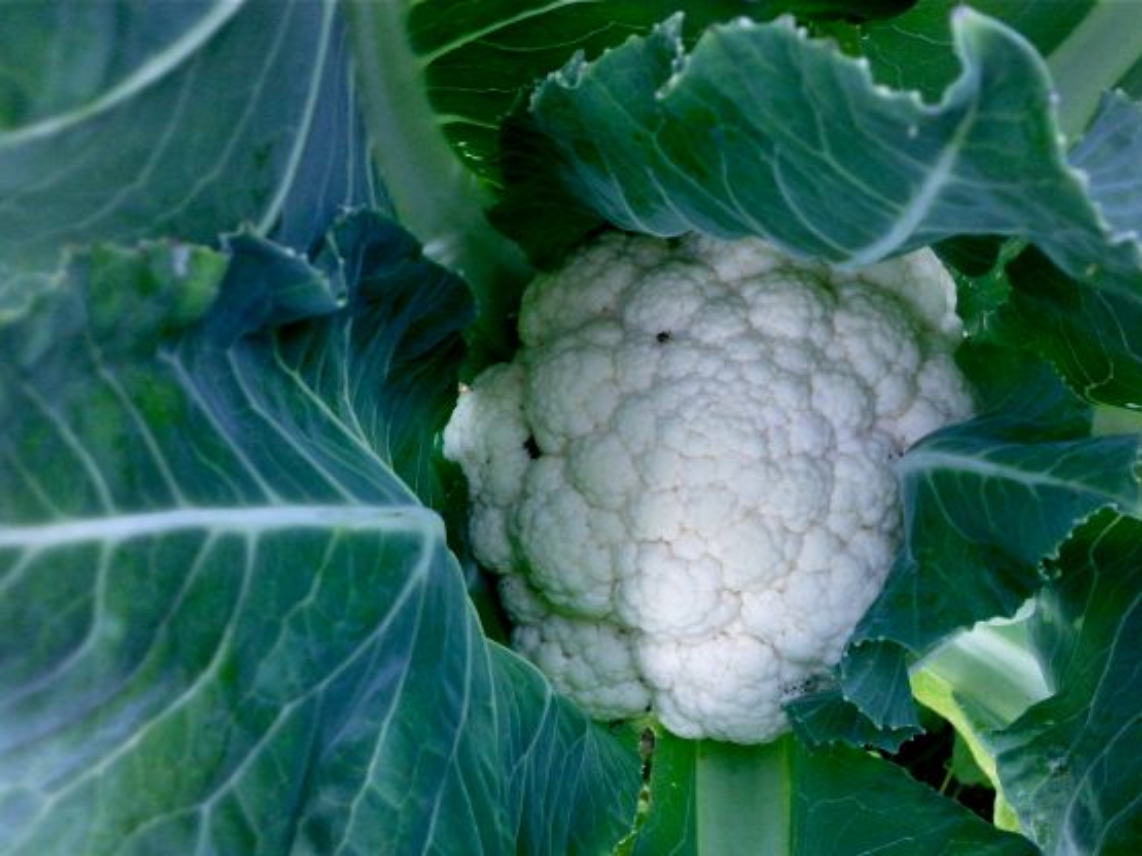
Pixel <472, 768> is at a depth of sixty-five centimetres.
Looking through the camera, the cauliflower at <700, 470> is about seventy-two centimetres away.
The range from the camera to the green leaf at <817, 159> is fifty-eight centimetres.
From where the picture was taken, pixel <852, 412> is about seventy-four centimetres away.
